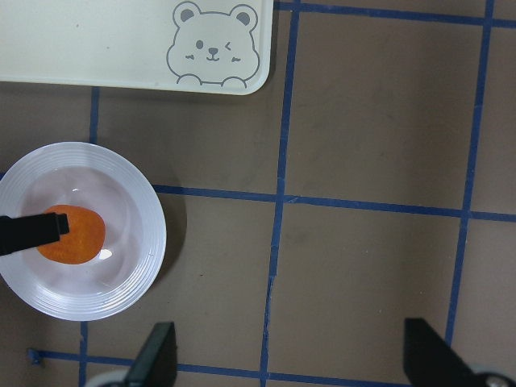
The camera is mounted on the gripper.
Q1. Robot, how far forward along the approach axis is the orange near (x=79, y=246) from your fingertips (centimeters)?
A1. 26.6 cm

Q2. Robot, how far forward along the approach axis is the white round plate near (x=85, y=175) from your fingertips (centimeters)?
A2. 31.2 cm

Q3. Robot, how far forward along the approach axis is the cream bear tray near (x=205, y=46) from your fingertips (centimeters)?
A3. 33.2 cm

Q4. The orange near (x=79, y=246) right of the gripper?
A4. no

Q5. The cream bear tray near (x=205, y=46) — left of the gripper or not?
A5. yes

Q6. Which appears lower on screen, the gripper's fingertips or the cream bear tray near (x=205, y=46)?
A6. the gripper's fingertips

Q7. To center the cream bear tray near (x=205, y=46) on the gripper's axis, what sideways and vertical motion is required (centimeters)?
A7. left 8.1 cm; up 20.6 cm

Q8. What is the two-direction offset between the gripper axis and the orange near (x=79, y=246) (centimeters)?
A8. left 21.9 cm; down 3.2 cm

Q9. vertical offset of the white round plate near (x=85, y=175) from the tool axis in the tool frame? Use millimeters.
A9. up 46 mm

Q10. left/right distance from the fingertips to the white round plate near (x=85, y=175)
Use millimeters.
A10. left 230 mm

